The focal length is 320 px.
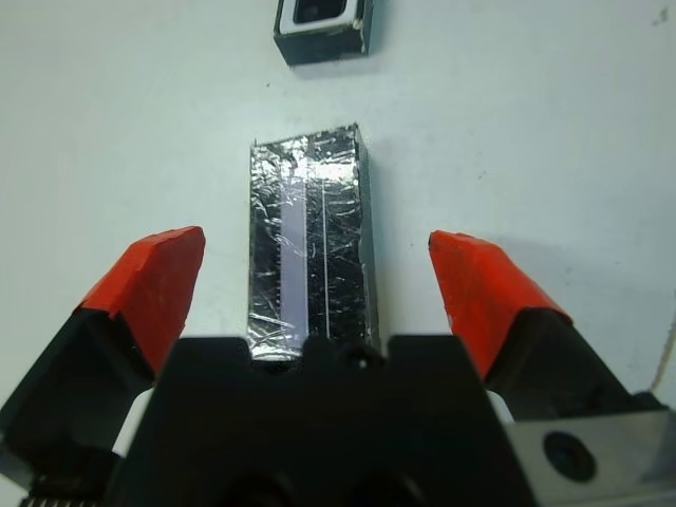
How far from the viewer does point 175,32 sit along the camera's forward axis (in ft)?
0.725

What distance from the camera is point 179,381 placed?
0.052 meters

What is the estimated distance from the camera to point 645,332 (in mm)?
120

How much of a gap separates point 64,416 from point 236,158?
15.7 centimetres

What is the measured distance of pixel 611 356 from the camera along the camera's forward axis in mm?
122

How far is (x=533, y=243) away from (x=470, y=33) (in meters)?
0.112

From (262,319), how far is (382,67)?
14.7 centimetres

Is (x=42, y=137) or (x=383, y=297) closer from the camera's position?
(x=383, y=297)

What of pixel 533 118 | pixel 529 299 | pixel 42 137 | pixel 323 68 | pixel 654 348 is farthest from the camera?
pixel 42 137

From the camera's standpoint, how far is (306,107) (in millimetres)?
181

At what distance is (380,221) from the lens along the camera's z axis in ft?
0.515

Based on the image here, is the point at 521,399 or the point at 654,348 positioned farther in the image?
the point at 654,348

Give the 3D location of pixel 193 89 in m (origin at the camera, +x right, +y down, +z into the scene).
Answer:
(-0.081, -0.115, 0.207)

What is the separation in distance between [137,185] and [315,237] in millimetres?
136

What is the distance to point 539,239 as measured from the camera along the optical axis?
5.35 inches

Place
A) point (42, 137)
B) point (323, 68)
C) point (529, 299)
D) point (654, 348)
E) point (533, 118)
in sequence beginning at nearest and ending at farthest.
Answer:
point (529, 299), point (654, 348), point (533, 118), point (323, 68), point (42, 137)

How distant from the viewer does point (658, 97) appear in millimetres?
131

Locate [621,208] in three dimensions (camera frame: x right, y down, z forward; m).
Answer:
(0.125, -0.024, 0.129)

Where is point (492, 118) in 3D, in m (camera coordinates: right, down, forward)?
(0.083, -0.069, 0.150)

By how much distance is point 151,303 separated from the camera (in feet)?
0.283

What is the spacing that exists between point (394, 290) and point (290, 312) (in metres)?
0.049

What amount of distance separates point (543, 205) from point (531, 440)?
0.124m
